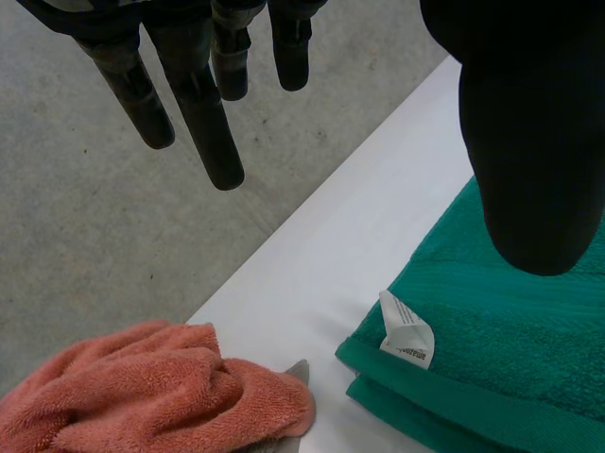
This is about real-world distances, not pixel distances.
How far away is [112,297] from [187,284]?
12.2 cm

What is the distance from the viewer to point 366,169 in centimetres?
62.7

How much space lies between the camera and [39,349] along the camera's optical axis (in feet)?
1.883

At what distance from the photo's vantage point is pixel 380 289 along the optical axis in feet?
1.083

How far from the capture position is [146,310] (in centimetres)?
63.5

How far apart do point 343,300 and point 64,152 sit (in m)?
0.505

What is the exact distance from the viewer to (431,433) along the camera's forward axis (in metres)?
0.195

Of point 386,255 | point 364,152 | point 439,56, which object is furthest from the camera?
point 439,56

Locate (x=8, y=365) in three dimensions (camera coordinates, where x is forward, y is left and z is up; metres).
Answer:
(0.560, 0.448, -0.207)

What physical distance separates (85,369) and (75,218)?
0.416 m

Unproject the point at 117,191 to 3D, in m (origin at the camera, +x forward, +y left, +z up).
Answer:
(0.610, 0.307, 0.064)

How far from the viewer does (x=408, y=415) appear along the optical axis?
0.211 meters

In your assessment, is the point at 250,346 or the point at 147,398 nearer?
the point at 147,398

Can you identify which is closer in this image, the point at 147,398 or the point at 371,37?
the point at 147,398

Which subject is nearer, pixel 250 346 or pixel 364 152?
pixel 250 346

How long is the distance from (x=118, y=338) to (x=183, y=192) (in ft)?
1.110

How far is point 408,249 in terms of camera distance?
0.349 metres

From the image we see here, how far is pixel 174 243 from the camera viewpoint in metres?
0.649

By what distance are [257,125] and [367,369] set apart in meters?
0.556

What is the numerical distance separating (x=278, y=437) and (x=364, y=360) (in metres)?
0.078

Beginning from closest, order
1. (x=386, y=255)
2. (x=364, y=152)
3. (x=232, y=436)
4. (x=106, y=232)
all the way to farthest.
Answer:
(x=232, y=436)
(x=386, y=255)
(x=106, y=232)
(x=364, y=152)

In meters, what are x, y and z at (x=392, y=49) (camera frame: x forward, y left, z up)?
(0.825, -0.200, 0.404)

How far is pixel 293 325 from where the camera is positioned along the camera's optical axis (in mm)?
383
